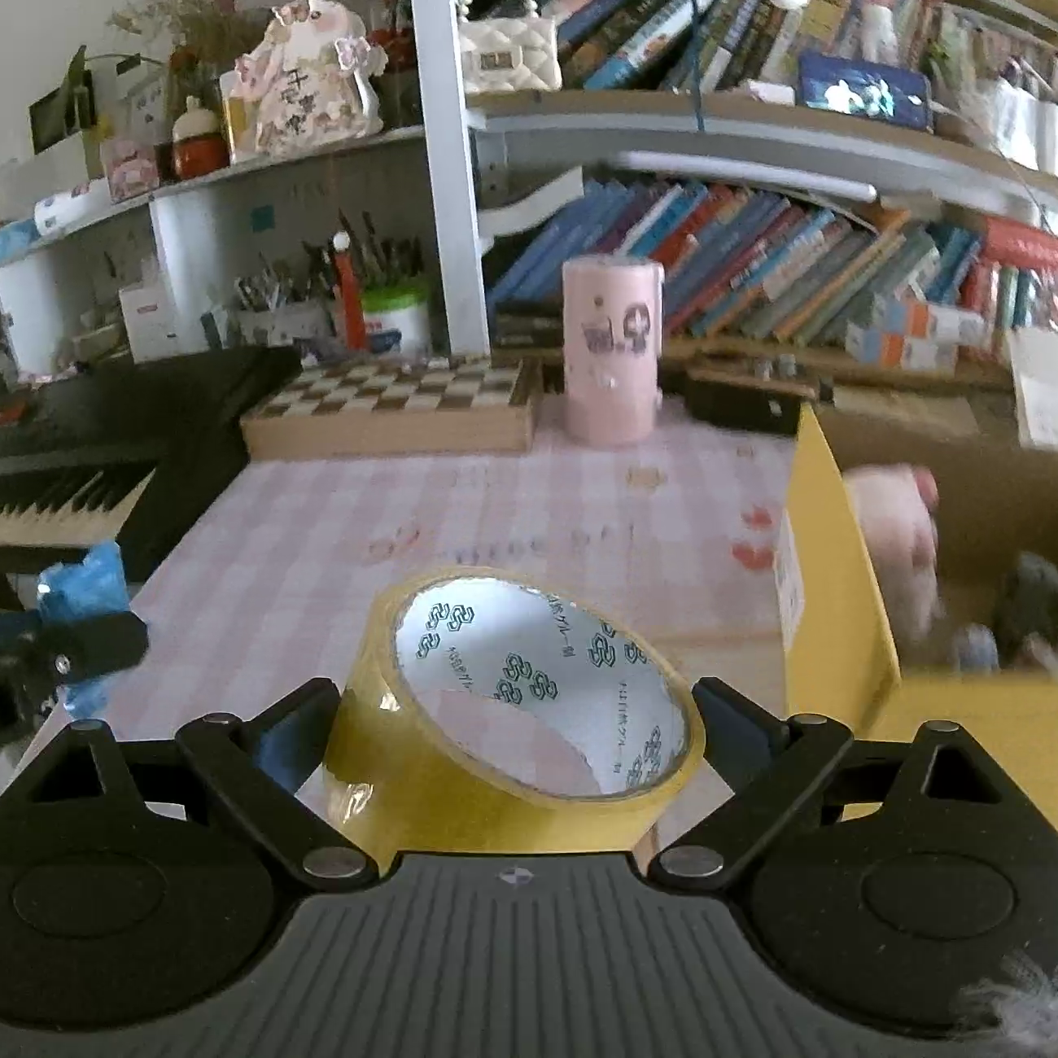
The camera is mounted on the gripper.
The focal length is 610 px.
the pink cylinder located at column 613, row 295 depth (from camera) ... 45.8 cm
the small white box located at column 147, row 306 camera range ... 72.9 cm
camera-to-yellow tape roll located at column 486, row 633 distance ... 14.4 cm
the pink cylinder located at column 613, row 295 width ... 8.2 cm
